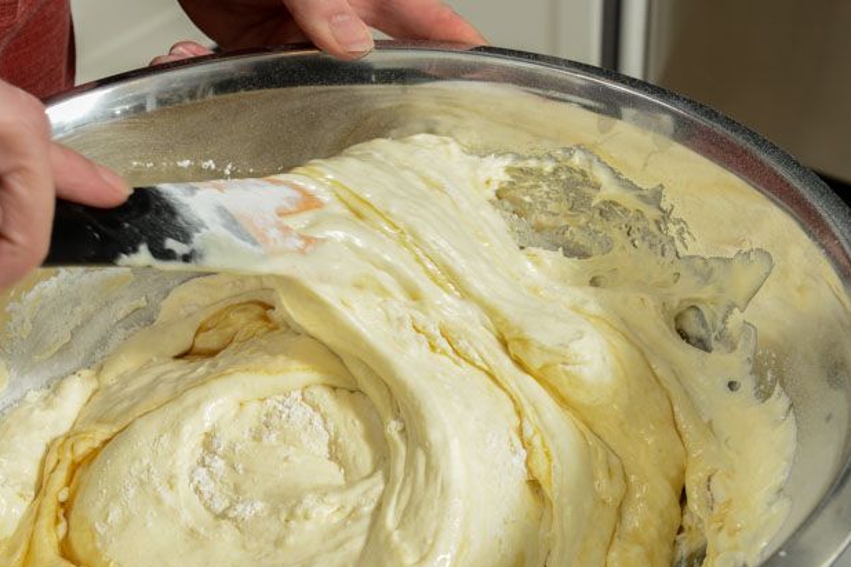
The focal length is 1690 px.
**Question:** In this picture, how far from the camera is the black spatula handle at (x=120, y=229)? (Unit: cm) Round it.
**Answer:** 51 centimeters

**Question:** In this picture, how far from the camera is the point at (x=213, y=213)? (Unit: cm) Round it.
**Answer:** 54 centimeters

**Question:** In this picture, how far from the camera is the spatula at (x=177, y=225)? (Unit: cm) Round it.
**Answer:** 53 centimeters

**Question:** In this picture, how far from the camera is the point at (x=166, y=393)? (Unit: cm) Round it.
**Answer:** 62 centimeters

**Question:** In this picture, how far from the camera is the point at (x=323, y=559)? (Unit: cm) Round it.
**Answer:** 57 centimeters

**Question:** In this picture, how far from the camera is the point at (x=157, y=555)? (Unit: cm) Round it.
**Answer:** 58 centimeters

